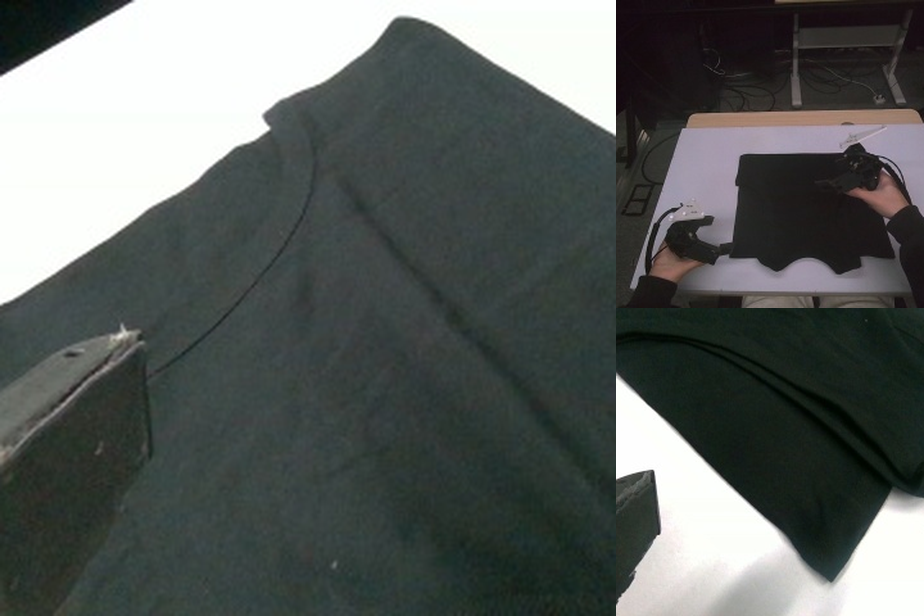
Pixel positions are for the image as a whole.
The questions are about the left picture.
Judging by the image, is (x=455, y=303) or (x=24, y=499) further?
(x=455, y=303)

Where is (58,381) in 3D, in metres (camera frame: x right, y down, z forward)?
(-0.032, 0.010, 0.077)

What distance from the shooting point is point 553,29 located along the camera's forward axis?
0.290m

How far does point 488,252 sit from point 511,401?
0.219 feet

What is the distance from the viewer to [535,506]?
174 mm

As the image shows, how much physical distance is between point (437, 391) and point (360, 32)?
24.1 centimetres

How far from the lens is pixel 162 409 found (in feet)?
0.773

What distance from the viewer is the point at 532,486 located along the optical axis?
17.7 cm

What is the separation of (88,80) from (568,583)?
16.14 inches

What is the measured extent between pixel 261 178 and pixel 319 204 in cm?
4.1

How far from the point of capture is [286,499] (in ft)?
0.657

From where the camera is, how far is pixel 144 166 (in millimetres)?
332

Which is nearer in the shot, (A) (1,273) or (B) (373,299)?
(B) (373,299)

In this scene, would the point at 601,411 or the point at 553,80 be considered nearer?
the point at 601,411

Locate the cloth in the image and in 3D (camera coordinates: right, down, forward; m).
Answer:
(488,337), at (0.070, 0.011, 0.209)

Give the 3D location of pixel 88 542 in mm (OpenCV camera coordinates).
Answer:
(-29, 31, 77)

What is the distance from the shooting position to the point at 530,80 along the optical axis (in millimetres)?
276

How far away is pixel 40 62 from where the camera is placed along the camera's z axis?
435 millimetres
